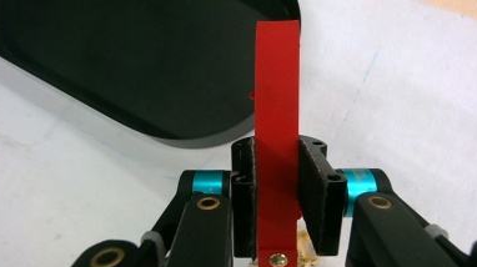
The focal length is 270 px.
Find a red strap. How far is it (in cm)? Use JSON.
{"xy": [275, 150], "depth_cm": 9.5}
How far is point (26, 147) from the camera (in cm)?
21.7
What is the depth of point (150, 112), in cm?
20.9
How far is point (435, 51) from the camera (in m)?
0.190
